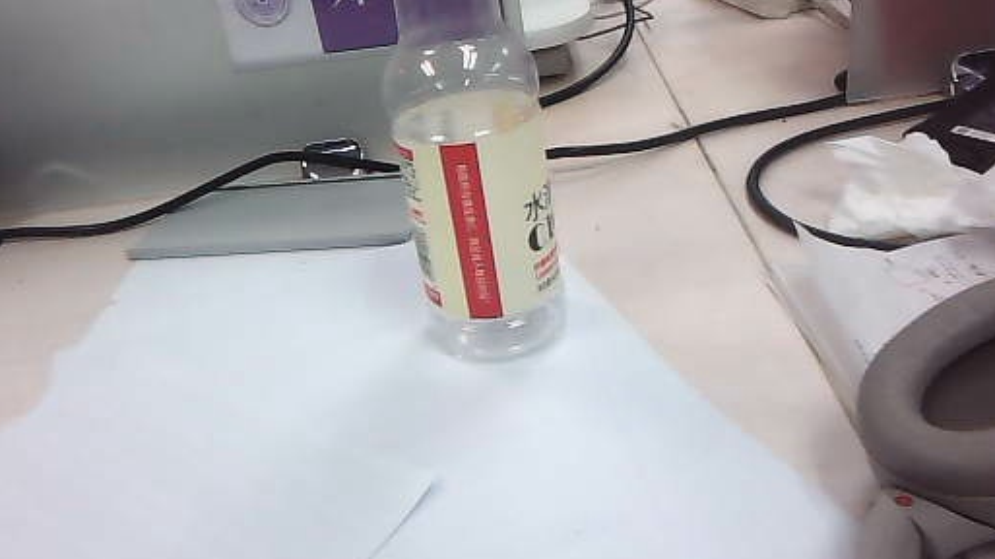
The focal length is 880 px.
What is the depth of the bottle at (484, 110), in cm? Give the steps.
Actual size: about 6.1 cm
Edge pixels: (391, 124), (538, 103)
Size in the image = sqrt((538 - 391)^2 + (124 - 103)^2) = 148 px
Depth = focal length * actual size / size in the image = 880 * 6.1 / 148 = 36.3 cm
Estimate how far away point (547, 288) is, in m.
0.389
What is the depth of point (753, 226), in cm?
46.6
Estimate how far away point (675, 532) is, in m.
0.295
